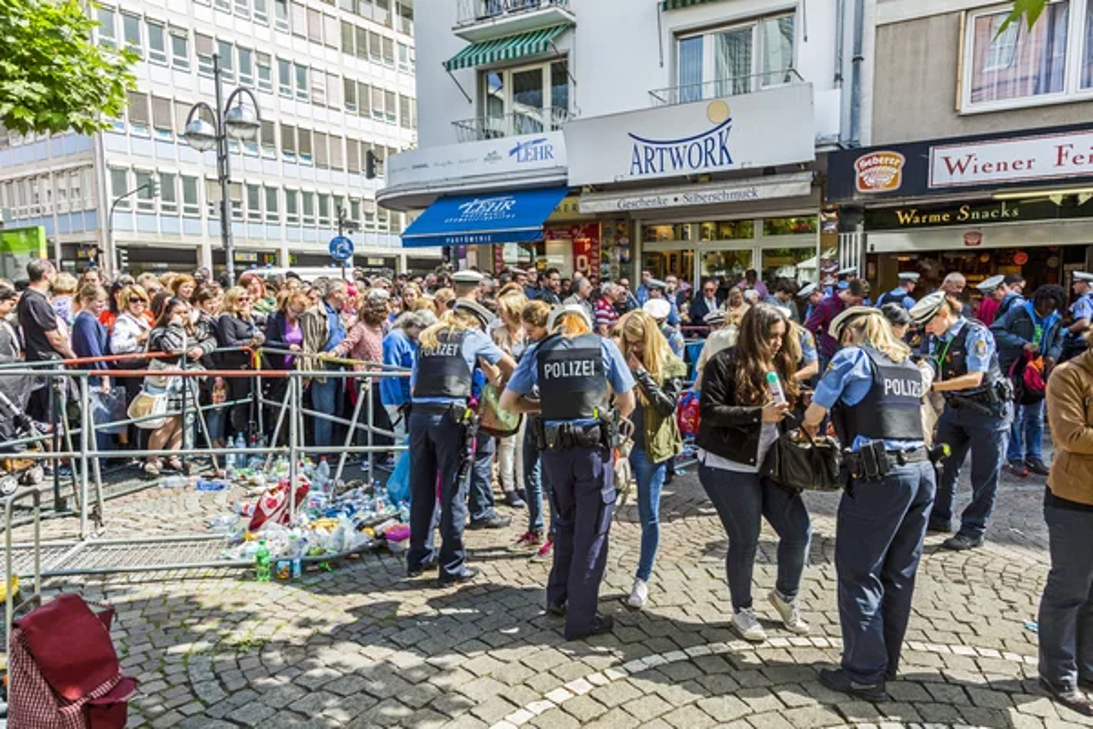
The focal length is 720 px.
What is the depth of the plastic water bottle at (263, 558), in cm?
491.0
